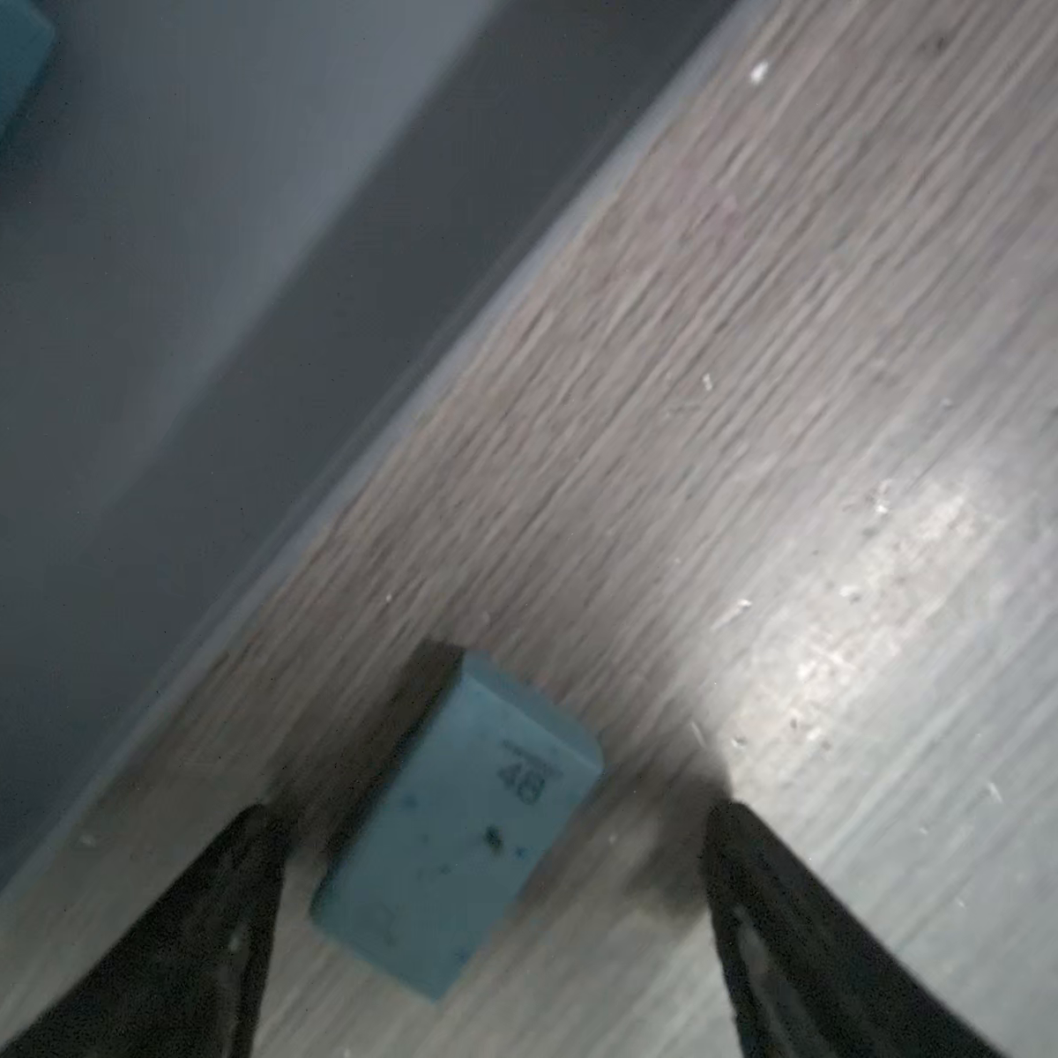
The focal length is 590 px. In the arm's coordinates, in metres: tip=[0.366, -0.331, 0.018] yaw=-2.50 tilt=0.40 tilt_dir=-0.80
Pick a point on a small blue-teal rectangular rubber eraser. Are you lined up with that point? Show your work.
Small blue-teal rectangular rubber eraser: pixel (459, 824)
Spot straight below the gripper: (482, 843)
Offset right in the image: about -0.002 m
Offset up in the image: about 0.009 m
Image right, in the arm's axes = (cos(yaw), sin(yaw)) = (cos(-2.50), sin(-2.50)) = (-0.801, -0.598)
Image up, in the arm's axes = (-sin(yaw), cos(yaw)) = (0.598, -0.801)
Move = offset right * image right + offset up * image up = -0.002 * (-0.801, -0.598) + 0.009 * (0.598, -0.801) = (0.007, -0.006) m
Target = tip + move = (0.366, -0.331) + (0.007, -0.006) = (0.373, -0.337) m
Distance to move = sqrt(0.007^2 + (-0.006)^2) = 0.009 m
Lined up (within 0.02 m)? 0.009 < 0.02, so yes
